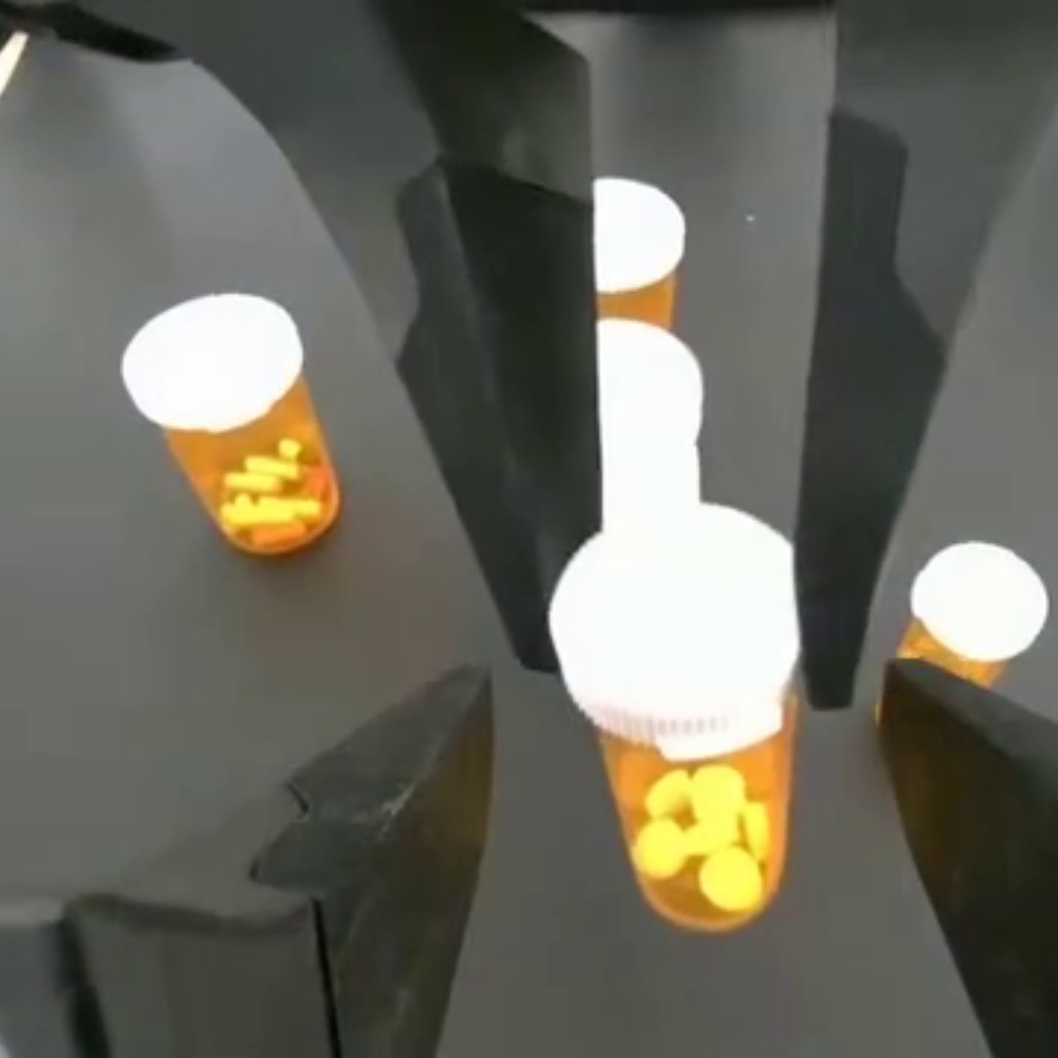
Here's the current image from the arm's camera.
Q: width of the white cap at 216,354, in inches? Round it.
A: 2
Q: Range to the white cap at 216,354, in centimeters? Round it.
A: 25
